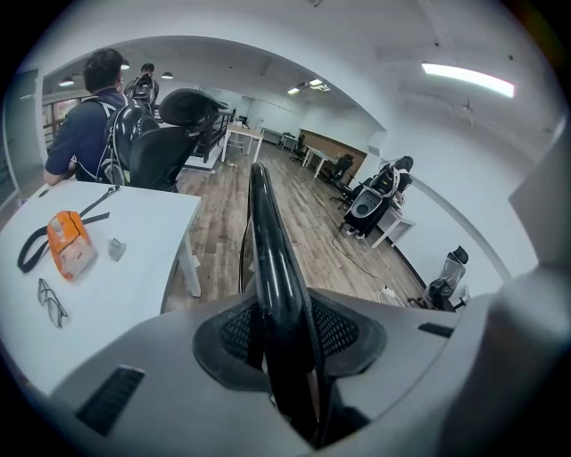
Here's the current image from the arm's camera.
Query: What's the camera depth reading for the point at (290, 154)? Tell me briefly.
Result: Estimated at 5.77 m.
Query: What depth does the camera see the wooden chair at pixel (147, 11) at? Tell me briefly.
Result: I can't find the wooden chair in this picture.
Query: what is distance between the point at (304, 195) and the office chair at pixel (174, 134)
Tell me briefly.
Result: Estimated: 2.55 m.
